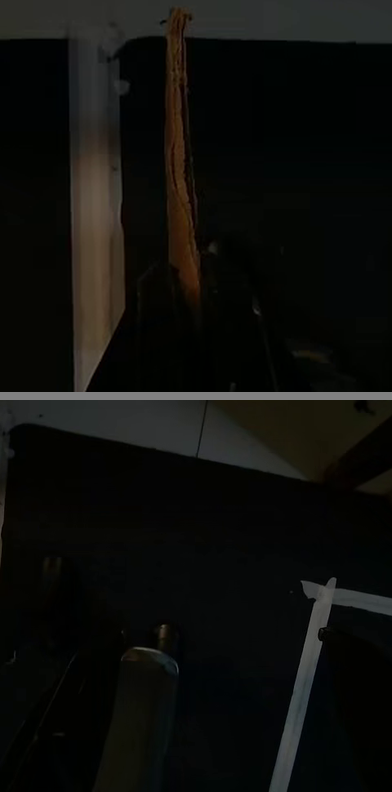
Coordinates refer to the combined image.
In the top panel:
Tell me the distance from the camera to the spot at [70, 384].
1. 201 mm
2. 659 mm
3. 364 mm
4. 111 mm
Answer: 2
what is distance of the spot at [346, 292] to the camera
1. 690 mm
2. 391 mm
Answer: 1
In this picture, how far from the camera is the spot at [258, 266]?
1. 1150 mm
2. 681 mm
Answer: 2
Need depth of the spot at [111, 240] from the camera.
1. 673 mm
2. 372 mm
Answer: 1
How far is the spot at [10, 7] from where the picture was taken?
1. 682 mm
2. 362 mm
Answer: 1
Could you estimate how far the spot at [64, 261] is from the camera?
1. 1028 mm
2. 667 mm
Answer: 2
